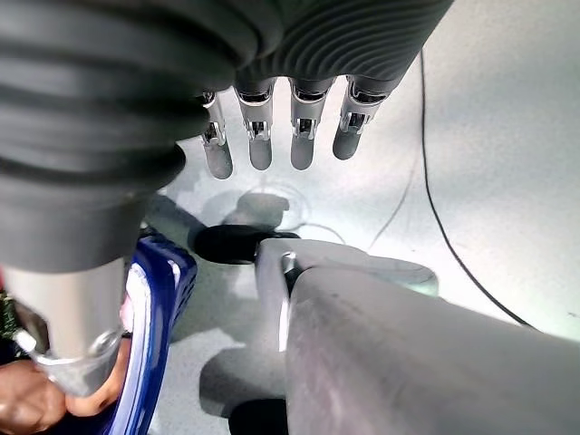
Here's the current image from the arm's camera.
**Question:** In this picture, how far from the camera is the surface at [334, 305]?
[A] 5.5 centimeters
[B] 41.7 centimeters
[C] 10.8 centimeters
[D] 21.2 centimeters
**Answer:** C

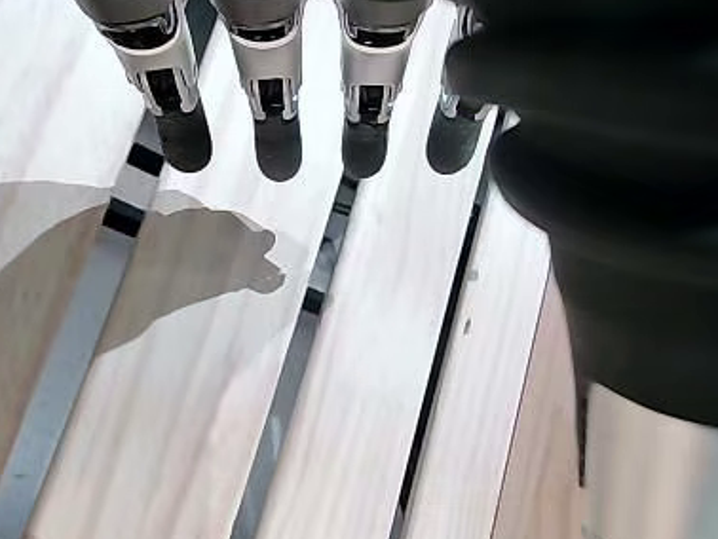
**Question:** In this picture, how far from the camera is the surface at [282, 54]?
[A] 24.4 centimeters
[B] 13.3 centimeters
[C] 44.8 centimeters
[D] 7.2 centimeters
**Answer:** B

